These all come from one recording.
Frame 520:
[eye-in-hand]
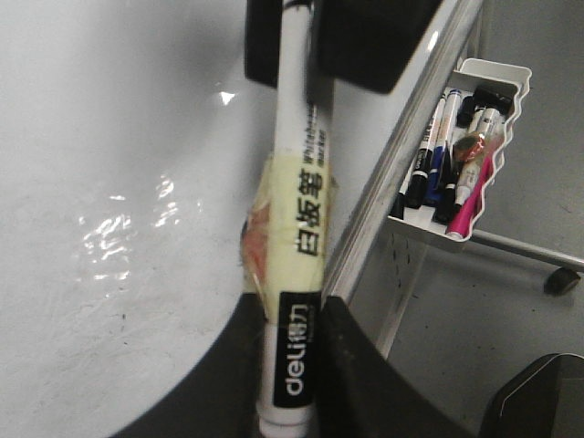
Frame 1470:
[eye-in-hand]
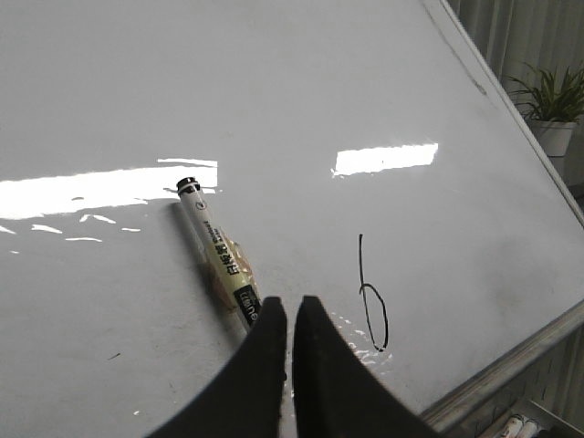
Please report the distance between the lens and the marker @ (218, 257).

Roughly 26.7 cm.

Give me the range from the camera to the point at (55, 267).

Approximately 24.4 cm.

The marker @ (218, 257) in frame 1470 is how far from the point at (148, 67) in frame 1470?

It comes to 16.1 cm.

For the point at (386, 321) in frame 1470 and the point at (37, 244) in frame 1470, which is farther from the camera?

That's the point at (386, 321) in frame 1470.

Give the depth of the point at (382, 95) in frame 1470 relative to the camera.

Somewhere near 47.9 cm.

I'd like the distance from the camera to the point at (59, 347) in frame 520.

It's roughly 16.1 cm from the lens.

